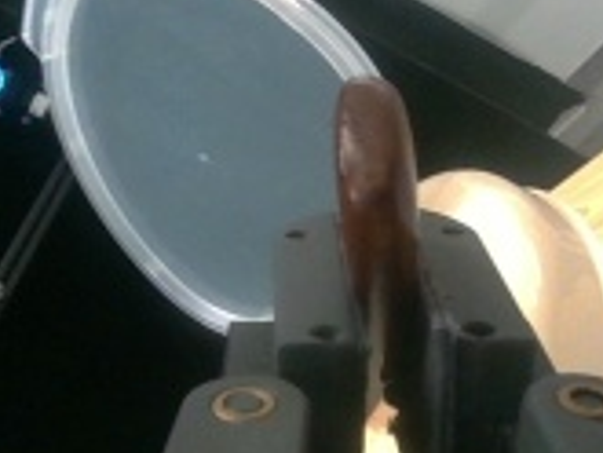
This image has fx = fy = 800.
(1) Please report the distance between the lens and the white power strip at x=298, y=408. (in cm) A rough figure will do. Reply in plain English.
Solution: No white power strip in view, so I can't say.
(2) Point to the lid.
Solution: x=202, y=140
